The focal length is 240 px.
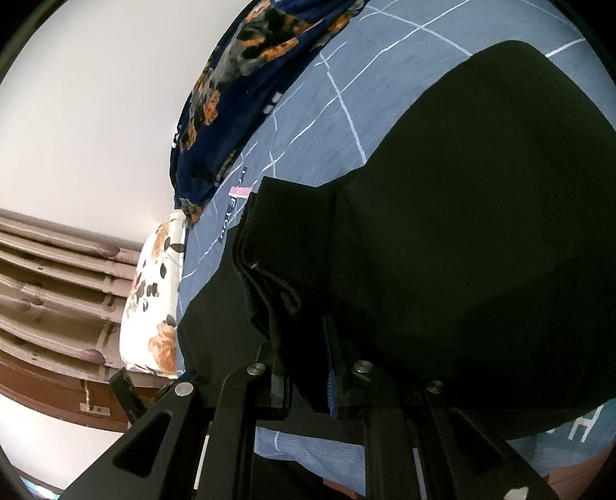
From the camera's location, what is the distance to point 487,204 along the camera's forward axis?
80mm

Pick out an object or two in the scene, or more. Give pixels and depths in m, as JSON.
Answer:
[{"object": "pants", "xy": [462, 239], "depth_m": 0.088}]

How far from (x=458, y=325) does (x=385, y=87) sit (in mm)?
190

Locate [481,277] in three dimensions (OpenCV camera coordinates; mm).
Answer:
(72, 6, 79)

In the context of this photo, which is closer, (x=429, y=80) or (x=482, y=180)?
(x=482, y=180)

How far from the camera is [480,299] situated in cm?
7.8

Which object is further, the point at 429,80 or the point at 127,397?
the point at 127,397

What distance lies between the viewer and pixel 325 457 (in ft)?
0.409

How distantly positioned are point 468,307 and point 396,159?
0.295 ft

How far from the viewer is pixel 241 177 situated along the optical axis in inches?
15.16

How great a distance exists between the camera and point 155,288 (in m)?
0.691

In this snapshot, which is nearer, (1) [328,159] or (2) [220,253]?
(1) [328,159]

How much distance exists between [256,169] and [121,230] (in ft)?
3.320

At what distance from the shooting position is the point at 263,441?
179 mm

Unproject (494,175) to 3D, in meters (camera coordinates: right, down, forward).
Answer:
(0.084, -0.039, 0.077)

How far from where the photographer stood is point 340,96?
20.3 cm

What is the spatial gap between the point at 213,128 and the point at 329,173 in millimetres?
332

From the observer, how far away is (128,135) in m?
0.503
